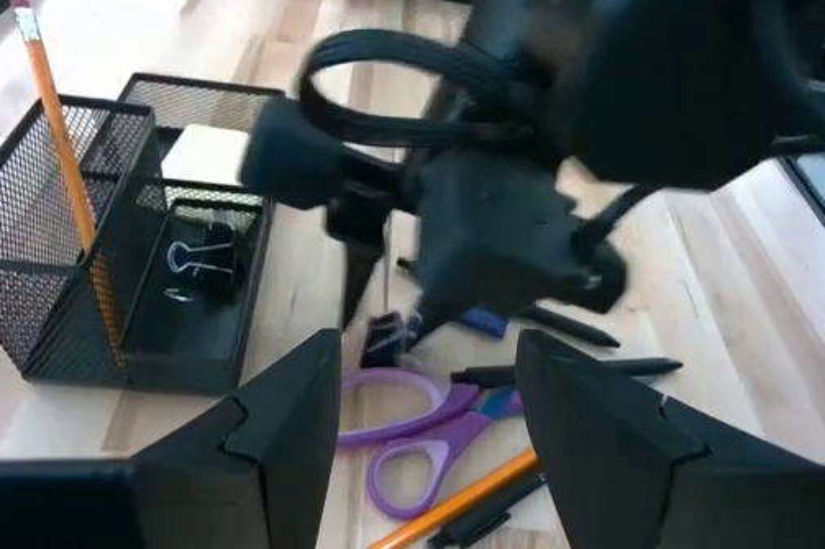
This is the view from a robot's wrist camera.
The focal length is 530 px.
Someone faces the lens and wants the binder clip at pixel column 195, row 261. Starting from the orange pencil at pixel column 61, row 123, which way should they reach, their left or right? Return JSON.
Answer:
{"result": "left"}
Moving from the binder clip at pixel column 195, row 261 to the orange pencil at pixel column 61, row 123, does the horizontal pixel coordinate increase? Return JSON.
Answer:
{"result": "no"}
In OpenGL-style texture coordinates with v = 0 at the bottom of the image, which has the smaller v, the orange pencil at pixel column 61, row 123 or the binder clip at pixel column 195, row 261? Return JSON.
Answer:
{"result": "the binder clip"}
